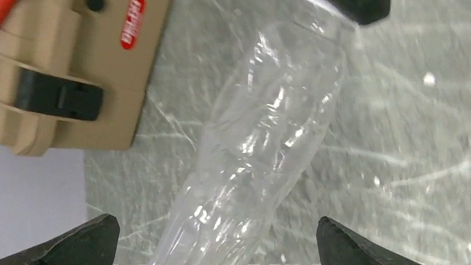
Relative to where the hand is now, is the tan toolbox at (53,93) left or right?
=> left
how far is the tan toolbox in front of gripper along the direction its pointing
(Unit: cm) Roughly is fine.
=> 28 cm
